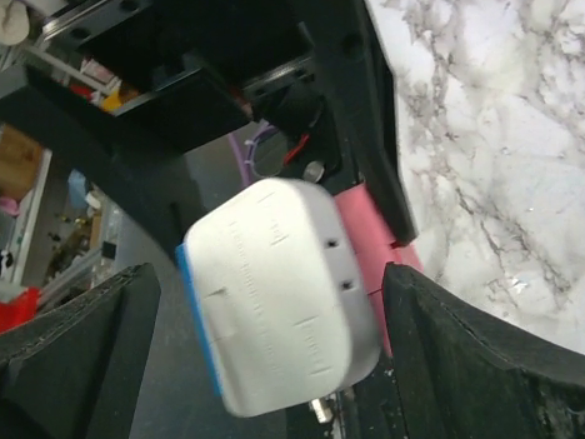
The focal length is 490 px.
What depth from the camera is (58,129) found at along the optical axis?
0.546 ft

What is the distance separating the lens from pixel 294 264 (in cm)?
13.9

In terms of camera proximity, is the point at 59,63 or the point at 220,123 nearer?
the point at 220,123

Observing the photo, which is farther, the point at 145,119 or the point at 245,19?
the point at 145,119

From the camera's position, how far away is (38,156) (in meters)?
2.281

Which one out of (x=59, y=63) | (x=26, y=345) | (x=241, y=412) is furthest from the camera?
(x=59, y=63)

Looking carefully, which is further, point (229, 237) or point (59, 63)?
point (59, 63)

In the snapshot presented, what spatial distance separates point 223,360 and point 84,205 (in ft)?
8.468

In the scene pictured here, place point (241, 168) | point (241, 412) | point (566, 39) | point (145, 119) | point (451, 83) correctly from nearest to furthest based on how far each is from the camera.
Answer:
1. point (241, 412)
2. point (145, 119)
3. point (566, 39)
4. point (451, 83)
5. point (241, 168)

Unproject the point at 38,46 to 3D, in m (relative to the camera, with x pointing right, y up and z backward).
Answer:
(-1.229, 0.833, -2.318)

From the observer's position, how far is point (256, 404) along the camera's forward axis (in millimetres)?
147

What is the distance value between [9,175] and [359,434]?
219.8 cm

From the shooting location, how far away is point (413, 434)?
0.115 metres

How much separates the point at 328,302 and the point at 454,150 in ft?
1.143

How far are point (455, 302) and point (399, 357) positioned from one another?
0.029 metres

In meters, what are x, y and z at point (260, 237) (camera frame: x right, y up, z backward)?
(-0.010, -0.005, -0.147)

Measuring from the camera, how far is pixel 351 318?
5.22 inches

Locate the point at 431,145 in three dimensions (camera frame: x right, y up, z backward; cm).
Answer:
(13.1, 7.0, -46.2)

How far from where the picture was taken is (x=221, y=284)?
155mm

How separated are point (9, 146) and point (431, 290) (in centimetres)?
247.8

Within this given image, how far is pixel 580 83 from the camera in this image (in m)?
0.380

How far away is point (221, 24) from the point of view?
0.551 feet

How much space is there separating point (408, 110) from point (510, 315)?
234 mm
